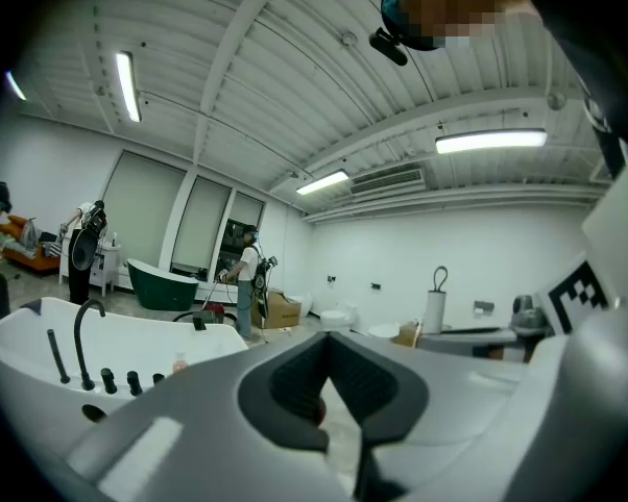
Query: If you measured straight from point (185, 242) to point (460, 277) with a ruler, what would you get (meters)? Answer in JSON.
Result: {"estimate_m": 4.73}
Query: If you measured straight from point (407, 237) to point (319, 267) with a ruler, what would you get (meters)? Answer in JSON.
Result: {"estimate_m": 2.14}
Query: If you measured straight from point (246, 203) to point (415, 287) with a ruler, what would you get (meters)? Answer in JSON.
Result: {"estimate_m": 3.76}
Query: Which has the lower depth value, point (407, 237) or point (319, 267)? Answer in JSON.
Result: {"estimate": "point (407, 237)"}
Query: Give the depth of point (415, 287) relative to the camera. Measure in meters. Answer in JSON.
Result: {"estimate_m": 2.15}
